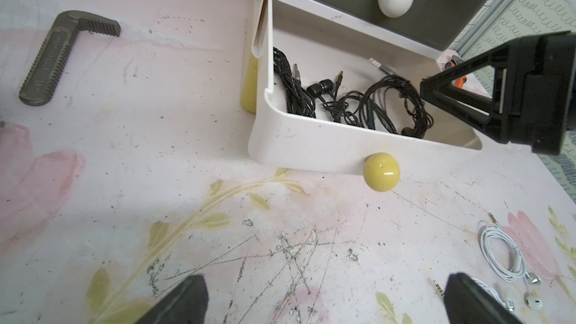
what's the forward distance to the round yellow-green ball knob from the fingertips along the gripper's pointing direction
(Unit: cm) 9.9 cm.
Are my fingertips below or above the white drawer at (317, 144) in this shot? Below.
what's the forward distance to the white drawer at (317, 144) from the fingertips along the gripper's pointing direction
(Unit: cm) 9.7 cm.
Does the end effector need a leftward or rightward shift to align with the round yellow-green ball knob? Right.
